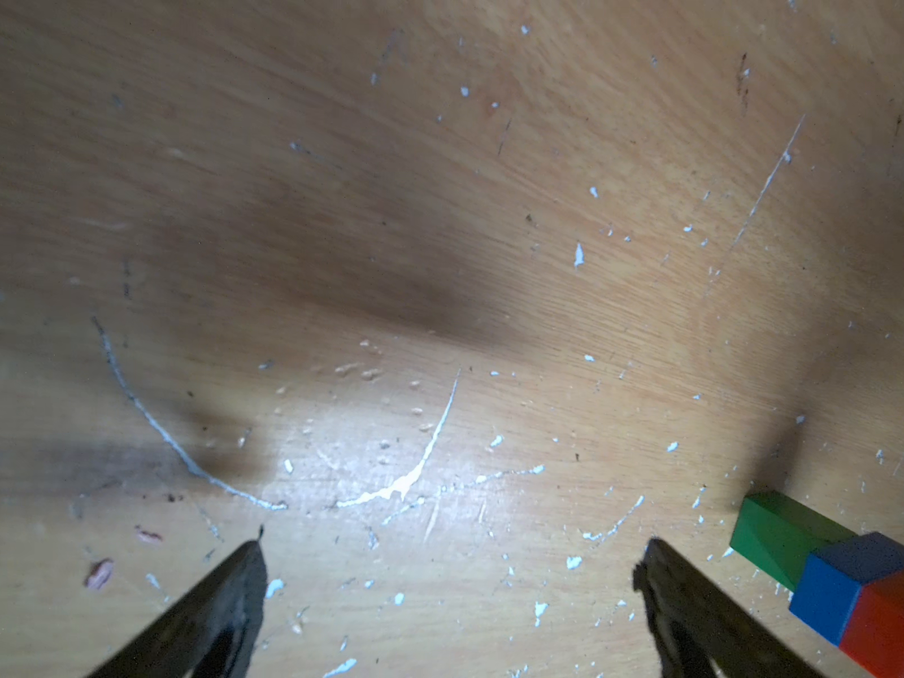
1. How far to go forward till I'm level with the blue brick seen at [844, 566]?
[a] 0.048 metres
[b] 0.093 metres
[a] 0.048 metres
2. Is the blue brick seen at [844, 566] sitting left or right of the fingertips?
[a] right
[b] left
[a] right
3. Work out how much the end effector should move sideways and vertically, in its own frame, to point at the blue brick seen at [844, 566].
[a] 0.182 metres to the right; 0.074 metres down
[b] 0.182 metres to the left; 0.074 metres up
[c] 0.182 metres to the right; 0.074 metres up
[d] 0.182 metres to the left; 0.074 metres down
[a] 0.182 metres to the right; 0.074 metres down
